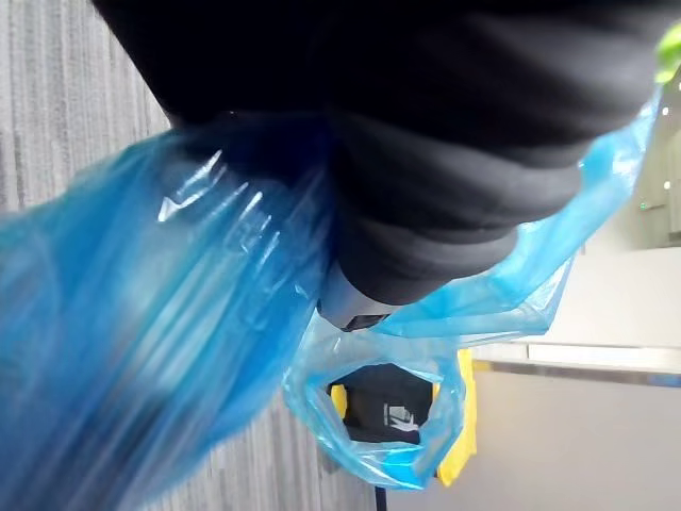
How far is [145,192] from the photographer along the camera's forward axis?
0.07m

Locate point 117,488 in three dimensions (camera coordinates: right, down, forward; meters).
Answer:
(-0.052, 0.050, 0.073)

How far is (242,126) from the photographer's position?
72 mm

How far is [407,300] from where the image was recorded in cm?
8.1

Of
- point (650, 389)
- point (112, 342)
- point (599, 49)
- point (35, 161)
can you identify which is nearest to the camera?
point (599, 49)

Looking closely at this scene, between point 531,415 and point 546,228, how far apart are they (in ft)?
4.16

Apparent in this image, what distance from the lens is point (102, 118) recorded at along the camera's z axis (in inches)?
22.94

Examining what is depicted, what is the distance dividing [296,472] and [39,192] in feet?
3.15

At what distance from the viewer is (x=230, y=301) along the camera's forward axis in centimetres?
7.7

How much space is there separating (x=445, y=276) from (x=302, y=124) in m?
0.05

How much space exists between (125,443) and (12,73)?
2.310ft

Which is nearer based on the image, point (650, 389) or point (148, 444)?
point (148, 444)

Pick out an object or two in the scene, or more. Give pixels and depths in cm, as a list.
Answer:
- blue bag (160, 340): 7.2 cm

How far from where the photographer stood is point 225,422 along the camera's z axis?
0.09 meters

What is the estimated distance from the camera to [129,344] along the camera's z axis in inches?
2.77

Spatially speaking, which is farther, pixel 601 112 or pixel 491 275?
pixel 491 275

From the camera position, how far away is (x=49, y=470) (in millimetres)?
68

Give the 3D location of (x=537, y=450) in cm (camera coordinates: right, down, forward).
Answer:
(65.0, 63.3, 110.2)
